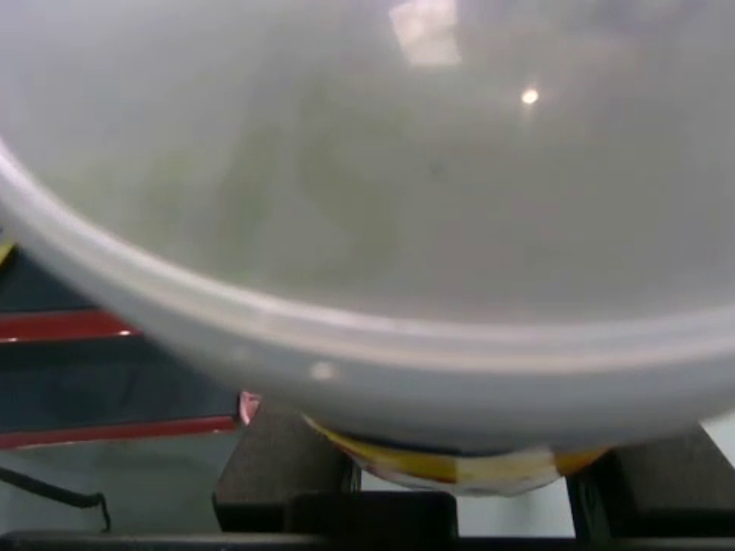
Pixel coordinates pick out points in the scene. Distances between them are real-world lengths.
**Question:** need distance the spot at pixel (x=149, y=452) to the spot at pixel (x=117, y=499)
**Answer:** Estimated: 3.9 inches.

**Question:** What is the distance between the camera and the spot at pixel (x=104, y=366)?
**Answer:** 41.0 inches, roughly.

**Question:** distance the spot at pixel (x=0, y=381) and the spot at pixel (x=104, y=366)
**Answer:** I'd say 7.3 inches.

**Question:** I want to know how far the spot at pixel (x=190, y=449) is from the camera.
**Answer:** It's roughly 41.7 inches from the lens.

